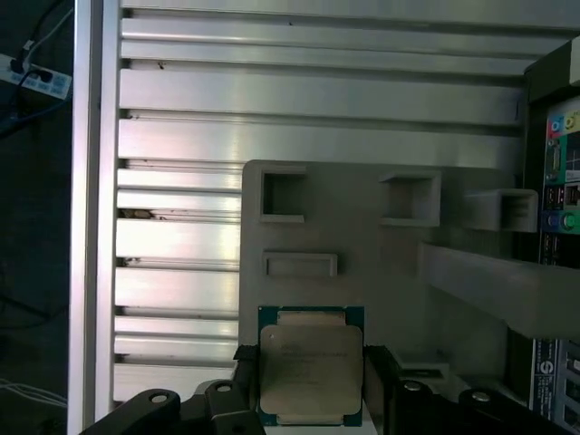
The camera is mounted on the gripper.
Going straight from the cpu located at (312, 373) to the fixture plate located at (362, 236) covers 15.6 cm.
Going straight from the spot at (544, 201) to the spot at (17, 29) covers 142.8 cm.
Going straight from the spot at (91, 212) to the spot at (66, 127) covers 100.7 cm.
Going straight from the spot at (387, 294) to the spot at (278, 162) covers 13.5 cm.
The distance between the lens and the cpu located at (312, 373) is 14.3 cm.
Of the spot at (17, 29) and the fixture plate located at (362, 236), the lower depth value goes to the fixture plate located at (362, 236).
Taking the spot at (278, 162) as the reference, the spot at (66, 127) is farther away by 81.5 cm.
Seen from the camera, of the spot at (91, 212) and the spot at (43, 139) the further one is the spot at (43, 139).
